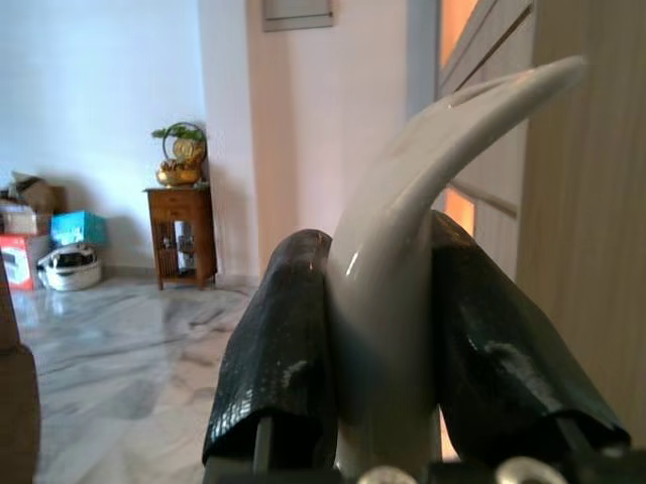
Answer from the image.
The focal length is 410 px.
Please identify which of the spot at (567, 203) and the spot at (384, 270) is nearest the camera. Reply in plain English.
The spot at (384, 270) is closer to the camera.

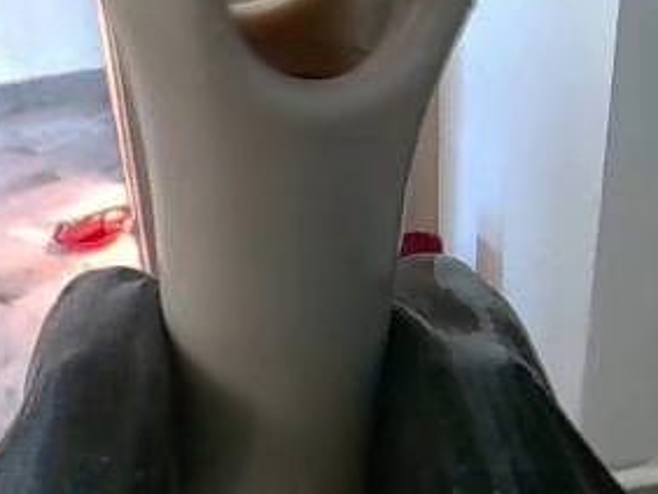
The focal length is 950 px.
Please identify which of the spot at (563, 24) and the spot at (204, 373) is nearest the camera. Reply in plain English.
The spot at (204, 373) is closer to the camera.

